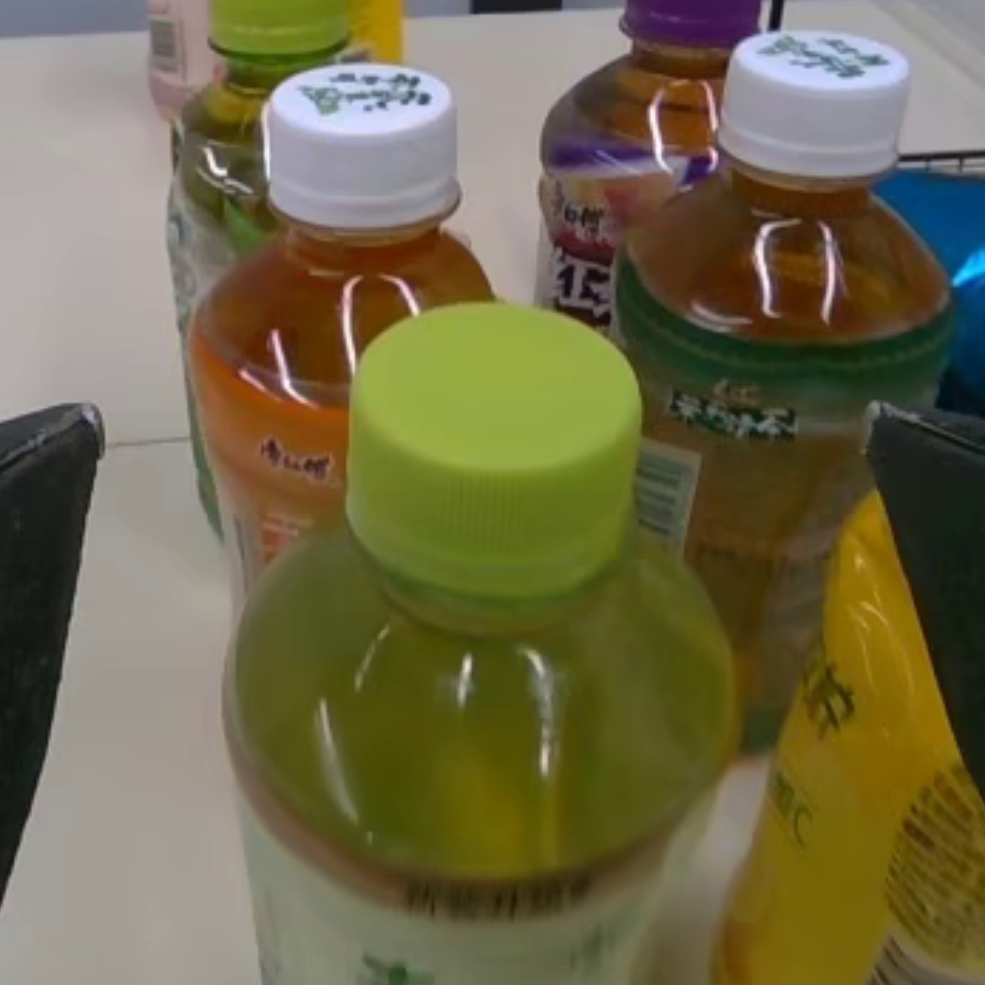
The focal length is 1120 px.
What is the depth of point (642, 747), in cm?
11.8
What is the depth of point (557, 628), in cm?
11.5
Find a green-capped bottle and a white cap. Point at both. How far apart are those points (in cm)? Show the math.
Green-capped bottle: pixel (481, 699), depth ~ 11.5 cm
White cap: pixel (361, 134), depth ~ 16.6 cm
Offset across the image ~ 6.9 cm
Depth offset = 16.6 - 11.5 = 5.1 cm
Straight-line distance = sqrt(offset across the image**2 + depth offset**2) = sqrt(6.9**2 + 5.1**2) = 8.6 cm
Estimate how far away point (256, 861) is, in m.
0.136
